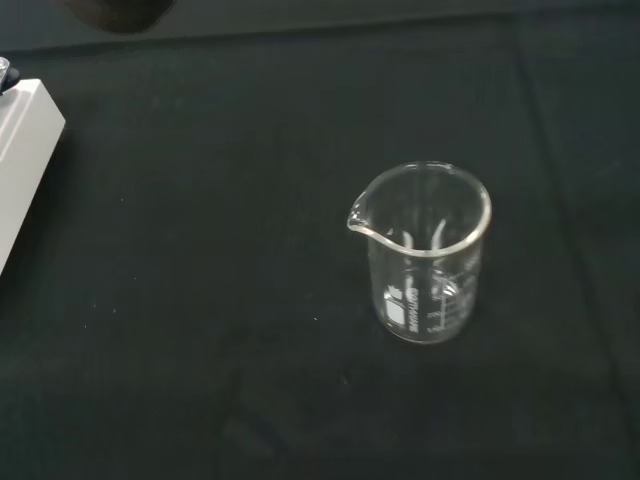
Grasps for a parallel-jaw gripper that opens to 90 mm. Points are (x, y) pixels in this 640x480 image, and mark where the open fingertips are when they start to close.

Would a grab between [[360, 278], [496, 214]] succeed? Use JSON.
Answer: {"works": true}

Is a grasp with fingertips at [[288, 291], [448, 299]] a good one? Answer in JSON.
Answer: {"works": false, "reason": "finger_hits_object"}

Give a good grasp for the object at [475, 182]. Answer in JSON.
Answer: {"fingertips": [[338, 234], [499, 238]]}

